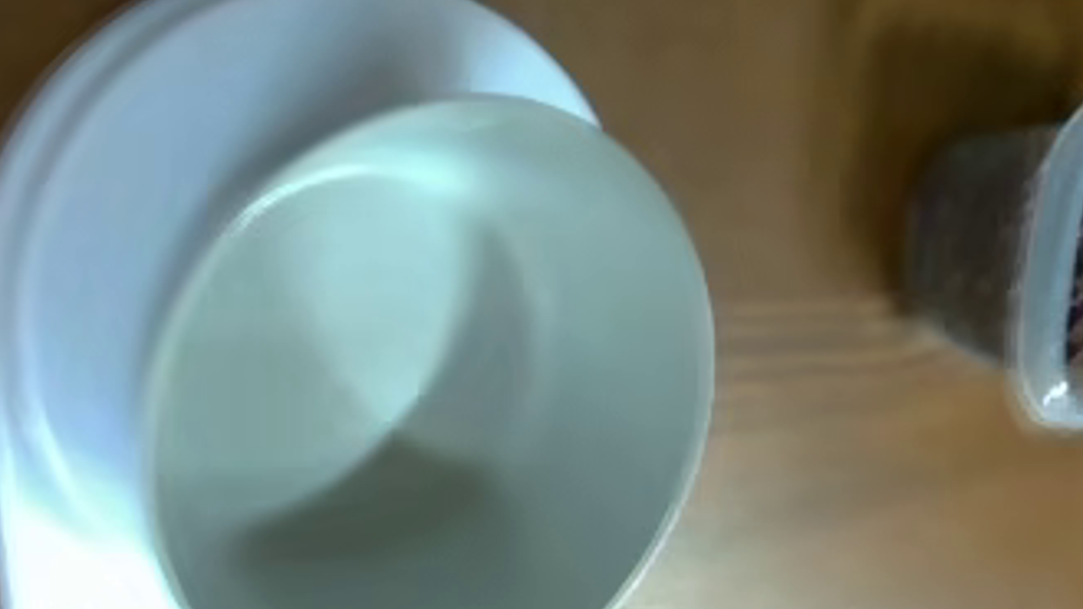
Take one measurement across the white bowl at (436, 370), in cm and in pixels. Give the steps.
True size ≈ 11.2 cm
Edge pixels: (237, 217), (617, 597)
Apparent size = √((617 − 237)² + (597 − 217)²) = 537 px
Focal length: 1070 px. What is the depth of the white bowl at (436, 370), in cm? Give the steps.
Distance = focal length × true size / apparent size = 1070 × 11.2 / 537 = 22.3 cm
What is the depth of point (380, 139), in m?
0.193
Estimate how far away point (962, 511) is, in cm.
48.2
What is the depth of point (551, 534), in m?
0.247
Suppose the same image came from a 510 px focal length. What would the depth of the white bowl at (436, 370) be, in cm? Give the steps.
Distance = focal length × true size / apparent size = 510 × 11.2 / 537 = 10.6 cm
